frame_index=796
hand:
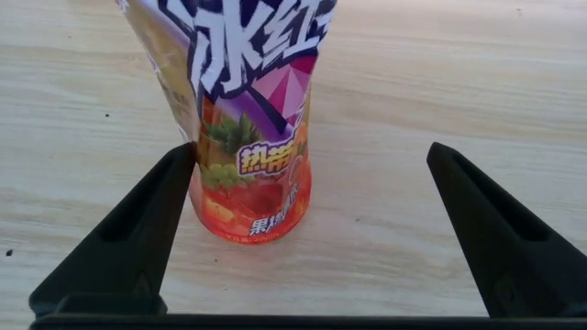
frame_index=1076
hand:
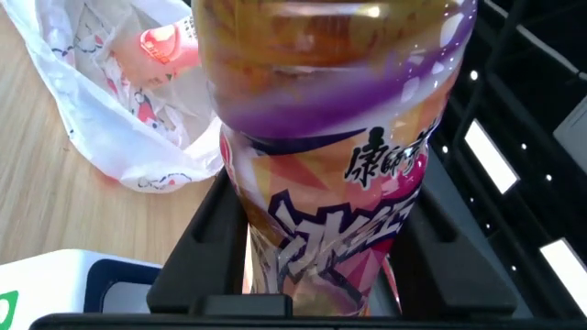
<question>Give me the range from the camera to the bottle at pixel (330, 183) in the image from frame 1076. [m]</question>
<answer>0.071 m</answer>
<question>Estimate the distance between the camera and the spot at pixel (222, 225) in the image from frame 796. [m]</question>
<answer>0.142 m</answer>
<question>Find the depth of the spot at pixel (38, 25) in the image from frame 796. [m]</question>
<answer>0.298 m</answer>
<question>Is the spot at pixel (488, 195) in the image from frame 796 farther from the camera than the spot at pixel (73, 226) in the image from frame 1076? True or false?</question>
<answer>False</answer>
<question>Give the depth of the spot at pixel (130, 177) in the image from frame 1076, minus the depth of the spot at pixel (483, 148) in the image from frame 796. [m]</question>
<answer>0.061 m</answer>
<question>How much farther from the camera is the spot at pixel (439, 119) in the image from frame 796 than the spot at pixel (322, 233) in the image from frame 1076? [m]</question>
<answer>0.156 m</answer>
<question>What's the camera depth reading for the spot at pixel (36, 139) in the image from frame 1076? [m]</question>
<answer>0.231 m</answer>
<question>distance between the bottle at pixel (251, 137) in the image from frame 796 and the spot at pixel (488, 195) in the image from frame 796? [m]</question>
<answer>0.076 m</answer>
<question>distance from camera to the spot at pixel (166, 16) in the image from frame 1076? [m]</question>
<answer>0.401 m</answer>
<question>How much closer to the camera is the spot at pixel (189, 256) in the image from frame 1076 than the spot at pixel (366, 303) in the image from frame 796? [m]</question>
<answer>0.075 m</answer>
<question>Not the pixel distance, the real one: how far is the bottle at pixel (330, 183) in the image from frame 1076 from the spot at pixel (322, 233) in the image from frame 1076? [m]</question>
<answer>0.016 m</answer>
